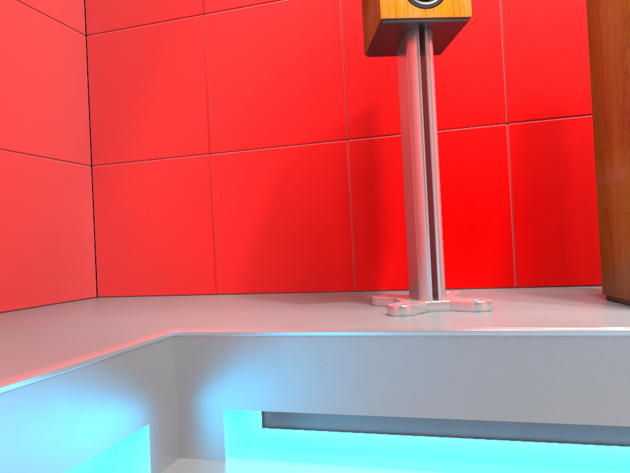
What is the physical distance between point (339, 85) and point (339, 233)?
49 cm

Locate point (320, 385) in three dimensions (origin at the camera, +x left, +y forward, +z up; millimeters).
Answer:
(-11, 1005, -274)

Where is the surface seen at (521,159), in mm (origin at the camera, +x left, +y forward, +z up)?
(-624, 1650, 232)

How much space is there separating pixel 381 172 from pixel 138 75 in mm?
986

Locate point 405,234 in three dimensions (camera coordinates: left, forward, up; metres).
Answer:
(-0.29, 1.75, 0.00)

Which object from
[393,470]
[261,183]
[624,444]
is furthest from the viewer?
[261,183]

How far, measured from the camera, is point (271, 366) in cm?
103

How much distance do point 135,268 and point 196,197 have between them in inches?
14.3

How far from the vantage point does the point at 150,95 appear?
2.01 metres

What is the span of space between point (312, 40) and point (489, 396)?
134 centimetres

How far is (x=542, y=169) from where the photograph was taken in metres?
1.63

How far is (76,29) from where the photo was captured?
6.69 feet

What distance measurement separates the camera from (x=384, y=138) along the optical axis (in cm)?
177

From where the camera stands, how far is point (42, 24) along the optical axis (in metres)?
1.88

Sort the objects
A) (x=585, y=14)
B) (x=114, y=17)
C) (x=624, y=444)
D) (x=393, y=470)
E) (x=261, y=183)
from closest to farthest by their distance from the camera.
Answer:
(x=393, y=470) < (x=624, y=444) < (x=585, y=14) < (x=261, y=183) < (x=114, y=17)

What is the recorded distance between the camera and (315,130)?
1831mm

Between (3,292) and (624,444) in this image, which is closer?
(624,444)

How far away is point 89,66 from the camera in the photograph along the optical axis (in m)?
2.08

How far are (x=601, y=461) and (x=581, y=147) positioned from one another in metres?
0.95

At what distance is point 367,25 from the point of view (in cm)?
134

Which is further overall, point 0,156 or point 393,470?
point 0,156

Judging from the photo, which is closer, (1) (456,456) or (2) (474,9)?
(1) (456,456)

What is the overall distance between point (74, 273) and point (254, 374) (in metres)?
1.19
